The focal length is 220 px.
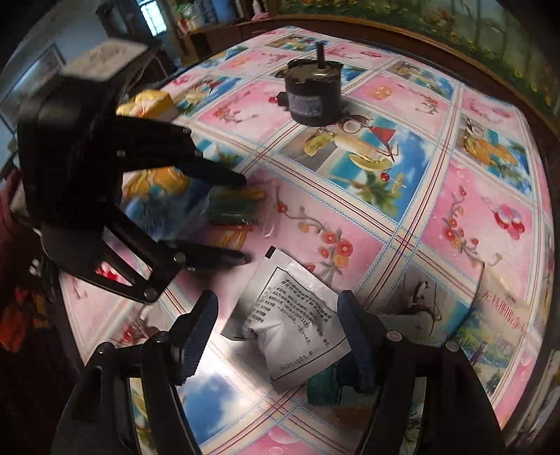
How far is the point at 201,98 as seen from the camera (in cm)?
29.0

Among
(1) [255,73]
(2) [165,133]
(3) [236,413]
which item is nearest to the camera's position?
(3) [236,413]

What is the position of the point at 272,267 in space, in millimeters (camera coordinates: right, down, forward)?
(-3, 22, 153)

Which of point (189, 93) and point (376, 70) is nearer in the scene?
point (376, 70)

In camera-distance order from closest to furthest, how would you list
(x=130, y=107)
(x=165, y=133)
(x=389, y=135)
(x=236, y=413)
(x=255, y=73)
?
1. (x=236, y=413)
2. (x=165, y=133)
3. (x=389, y=135)
4. (x=130, y=107)
5. (x=255, y=73)

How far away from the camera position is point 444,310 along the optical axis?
0.381 ft

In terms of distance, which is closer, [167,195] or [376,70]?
[167,195]

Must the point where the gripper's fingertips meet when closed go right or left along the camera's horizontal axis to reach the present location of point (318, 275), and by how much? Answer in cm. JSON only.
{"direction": "right", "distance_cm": 2.8}

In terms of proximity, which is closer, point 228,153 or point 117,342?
point 117,342

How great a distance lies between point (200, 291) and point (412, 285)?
15.7cm

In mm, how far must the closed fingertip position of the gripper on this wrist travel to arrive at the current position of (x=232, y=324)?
42

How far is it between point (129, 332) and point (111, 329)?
1.11 inches

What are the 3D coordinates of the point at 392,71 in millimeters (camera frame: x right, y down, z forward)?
(207, -298, 261)

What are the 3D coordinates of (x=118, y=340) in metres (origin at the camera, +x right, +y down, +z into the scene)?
(-0.149, 0.097, 0.144)

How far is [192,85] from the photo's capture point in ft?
1.075

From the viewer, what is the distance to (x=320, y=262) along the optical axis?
15.0 centimetres

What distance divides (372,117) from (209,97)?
250mm

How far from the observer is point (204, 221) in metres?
0.180

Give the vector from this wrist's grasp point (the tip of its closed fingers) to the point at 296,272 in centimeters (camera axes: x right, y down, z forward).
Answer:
(1.2, -1.2, 2.0)

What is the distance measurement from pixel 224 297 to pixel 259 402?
0.266 feet

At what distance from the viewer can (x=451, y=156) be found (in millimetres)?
169

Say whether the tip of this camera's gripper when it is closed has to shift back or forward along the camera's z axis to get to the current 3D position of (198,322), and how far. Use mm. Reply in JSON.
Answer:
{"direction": "back", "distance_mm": 42}

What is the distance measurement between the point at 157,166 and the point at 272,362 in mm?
154

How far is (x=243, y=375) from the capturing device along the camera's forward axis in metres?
0.124

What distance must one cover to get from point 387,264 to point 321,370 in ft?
0.283

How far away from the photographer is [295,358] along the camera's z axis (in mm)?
114

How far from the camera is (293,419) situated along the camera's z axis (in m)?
0.106
